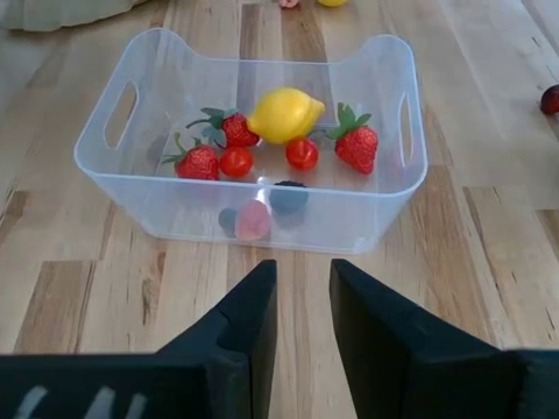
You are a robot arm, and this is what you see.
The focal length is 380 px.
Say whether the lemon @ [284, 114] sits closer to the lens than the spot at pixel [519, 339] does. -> nope
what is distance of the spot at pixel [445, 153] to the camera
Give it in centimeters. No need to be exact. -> about 31 cm
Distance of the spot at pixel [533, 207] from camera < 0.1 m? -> nope
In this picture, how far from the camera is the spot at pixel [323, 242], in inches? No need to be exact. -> about 10 in
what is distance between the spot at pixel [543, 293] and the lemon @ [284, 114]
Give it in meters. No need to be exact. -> about 0.21 m
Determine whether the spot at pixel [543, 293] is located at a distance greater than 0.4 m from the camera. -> nope
